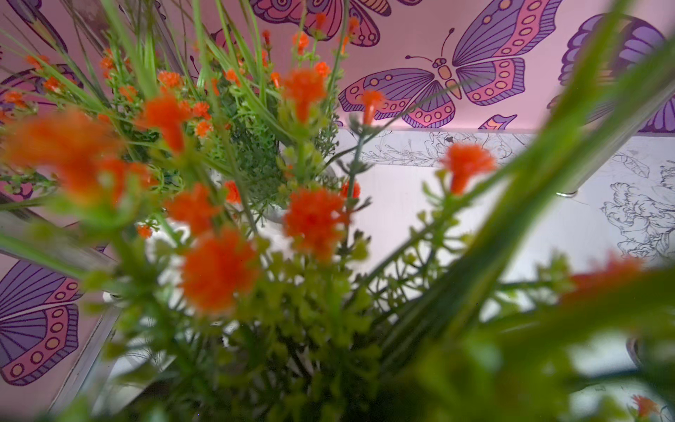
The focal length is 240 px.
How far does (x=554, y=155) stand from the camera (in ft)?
0.202

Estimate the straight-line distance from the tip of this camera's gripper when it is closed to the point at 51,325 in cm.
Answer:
38.6

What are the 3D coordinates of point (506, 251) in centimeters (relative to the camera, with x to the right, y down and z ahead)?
(4.0, 0.9, 5.3)

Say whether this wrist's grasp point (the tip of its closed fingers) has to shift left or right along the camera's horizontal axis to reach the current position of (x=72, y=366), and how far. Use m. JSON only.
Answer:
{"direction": "left", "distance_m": 0.310}

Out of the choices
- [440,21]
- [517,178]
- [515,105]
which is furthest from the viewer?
[515,105]

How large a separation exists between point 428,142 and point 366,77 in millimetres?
152

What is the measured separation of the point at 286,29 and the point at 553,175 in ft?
1.377

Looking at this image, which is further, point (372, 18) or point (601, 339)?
point (372, 18)

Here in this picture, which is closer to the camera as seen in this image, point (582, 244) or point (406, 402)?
point (406, 402)

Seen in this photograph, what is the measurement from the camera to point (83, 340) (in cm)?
30.3

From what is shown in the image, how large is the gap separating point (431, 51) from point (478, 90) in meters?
0.109

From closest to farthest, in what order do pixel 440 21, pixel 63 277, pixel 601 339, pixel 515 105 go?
pixel 601 339
pixel 63 277
pixel 440 21
pixel 515 105

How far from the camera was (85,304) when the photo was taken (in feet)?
1.025

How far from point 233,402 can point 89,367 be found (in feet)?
1.182

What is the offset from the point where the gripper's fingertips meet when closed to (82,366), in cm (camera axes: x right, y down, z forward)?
(-29.4, 13.1, 18.9)

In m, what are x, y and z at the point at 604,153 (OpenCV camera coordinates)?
(0.264, -0.047, 0.224)

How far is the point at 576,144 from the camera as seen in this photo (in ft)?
0.210

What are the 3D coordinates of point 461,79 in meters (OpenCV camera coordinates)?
(0.224, -0.197, 0.392)

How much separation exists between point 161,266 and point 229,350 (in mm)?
21

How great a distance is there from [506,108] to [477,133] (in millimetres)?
64

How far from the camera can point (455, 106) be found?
42.6cm

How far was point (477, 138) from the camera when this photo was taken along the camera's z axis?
41.2 centimetres

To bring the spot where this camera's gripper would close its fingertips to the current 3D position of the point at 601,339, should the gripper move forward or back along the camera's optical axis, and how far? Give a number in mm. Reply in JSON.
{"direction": "back", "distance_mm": 57}

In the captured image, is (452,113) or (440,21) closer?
(440,21)

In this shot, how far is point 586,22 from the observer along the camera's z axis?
1.042ft

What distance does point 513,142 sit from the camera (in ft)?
1.314

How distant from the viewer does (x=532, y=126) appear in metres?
0.431
